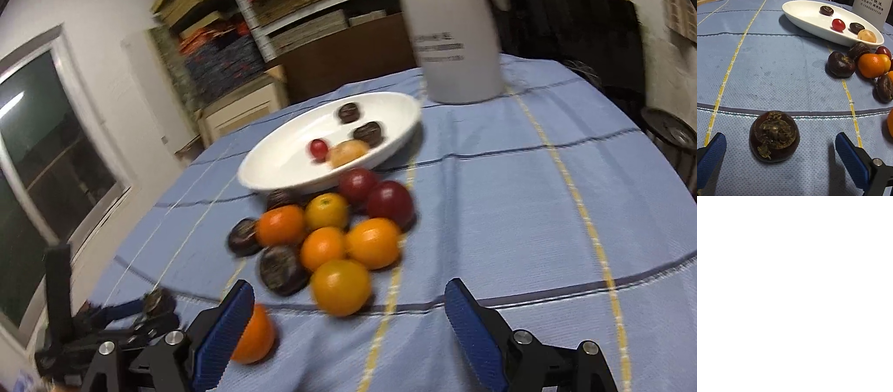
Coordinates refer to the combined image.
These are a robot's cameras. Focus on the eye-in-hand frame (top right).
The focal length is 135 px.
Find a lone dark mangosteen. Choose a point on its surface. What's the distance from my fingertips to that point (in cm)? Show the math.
Where the fingertips would meet: at (779, 131), depth ≈ 13.1 cm
Lone dark mangosteen: at (774, 136), depth ≈ 9.6 cm
Ahead = object depth - fingertip depth = 9.6 - 13.1 = -3.5 cm
Right of the fingertips ≈ -0.4 cm
Down from the fingertips ≈ -0.5 cm
Total distance = √(ahead² + right² + down²) = √((-3.5)² + (-0.4)² + (-0.5)²) = 3.6 cm
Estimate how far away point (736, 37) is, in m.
0.226
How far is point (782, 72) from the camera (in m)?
0.174
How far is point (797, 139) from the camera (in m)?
0.103
